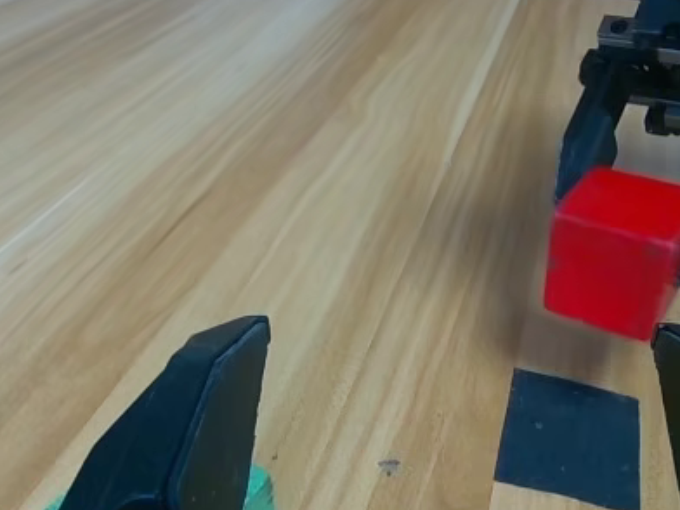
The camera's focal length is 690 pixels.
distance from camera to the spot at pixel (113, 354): 26.4 centimetres
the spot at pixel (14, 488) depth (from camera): 21.6 centimetres
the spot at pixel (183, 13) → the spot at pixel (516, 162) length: 31.4 centimetres
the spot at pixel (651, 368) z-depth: 25.9 centimetres
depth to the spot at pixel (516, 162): 39.3 centimetres
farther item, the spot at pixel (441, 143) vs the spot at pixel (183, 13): the spot at pixel (183, 13)
